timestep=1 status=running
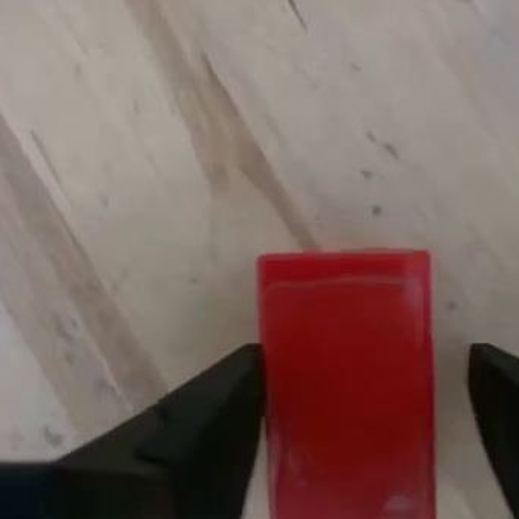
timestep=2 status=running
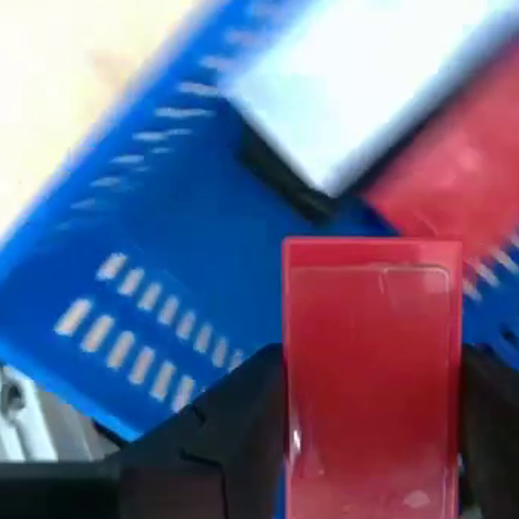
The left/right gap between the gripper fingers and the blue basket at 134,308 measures 6.6 cm left.
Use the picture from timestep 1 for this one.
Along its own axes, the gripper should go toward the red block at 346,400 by 0.5 cm left and 0.3 cm down.
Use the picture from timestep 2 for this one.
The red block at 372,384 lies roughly 1.1 cm from the fingertips.
